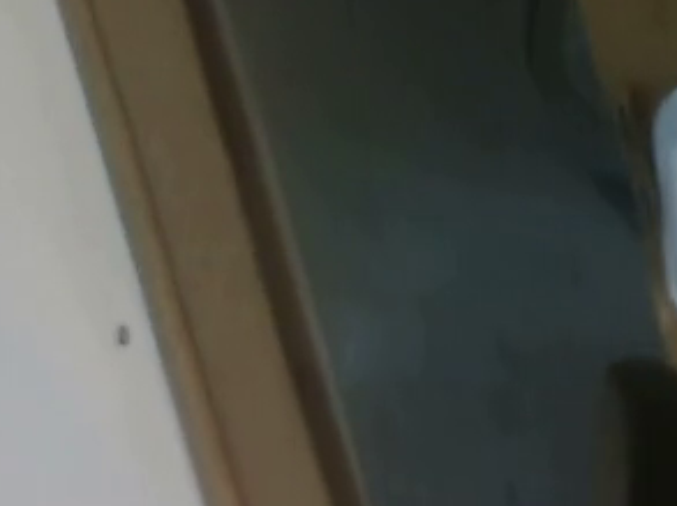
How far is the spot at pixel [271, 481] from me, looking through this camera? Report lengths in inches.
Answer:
Looks like 10.9 in.
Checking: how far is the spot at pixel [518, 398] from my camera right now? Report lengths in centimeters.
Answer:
About 24.4 cm from the camera.
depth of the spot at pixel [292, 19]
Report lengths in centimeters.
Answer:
24.8 cm or so.
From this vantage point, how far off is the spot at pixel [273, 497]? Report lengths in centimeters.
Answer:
Maybe 27.7 cm.
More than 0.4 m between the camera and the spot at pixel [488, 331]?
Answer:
No.
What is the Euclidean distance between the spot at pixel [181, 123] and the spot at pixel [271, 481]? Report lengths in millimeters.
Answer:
73 mm
